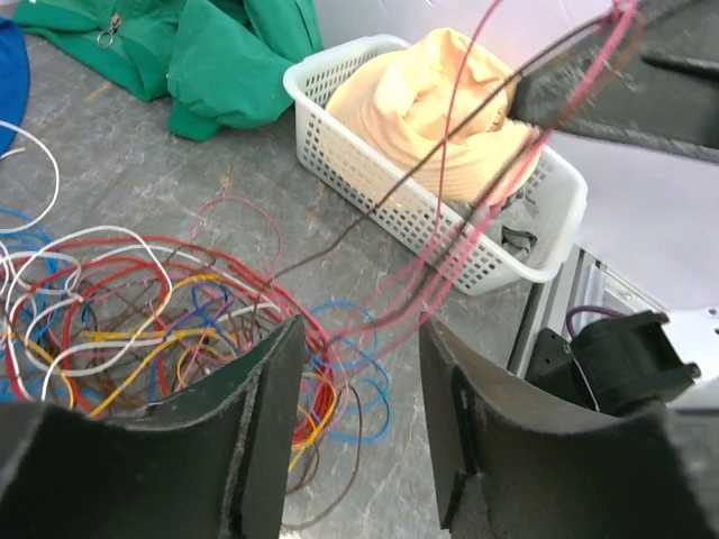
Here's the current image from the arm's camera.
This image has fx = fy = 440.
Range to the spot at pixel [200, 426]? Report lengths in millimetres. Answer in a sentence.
From the look of it, the spot at pixel [200, 426] is 61 millimeters from the camera.
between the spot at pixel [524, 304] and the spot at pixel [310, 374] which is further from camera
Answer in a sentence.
Of the spot at pixel [524, 304] and the spot at pixel [310, 374], the more remote from the camera is the spot at pixel [524, 304].
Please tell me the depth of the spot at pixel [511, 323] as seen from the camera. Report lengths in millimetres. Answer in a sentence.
Measured from the camera, the spot at pixel [511, 323] is 522 millimeters away.
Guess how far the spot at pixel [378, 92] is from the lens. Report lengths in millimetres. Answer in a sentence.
The range from the camera to the spot at pixel [378, 92] is 470 millimeters.
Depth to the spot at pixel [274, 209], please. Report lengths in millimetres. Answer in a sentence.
The spot at pixel [274, 209] is at a depth of 479 millimeters.
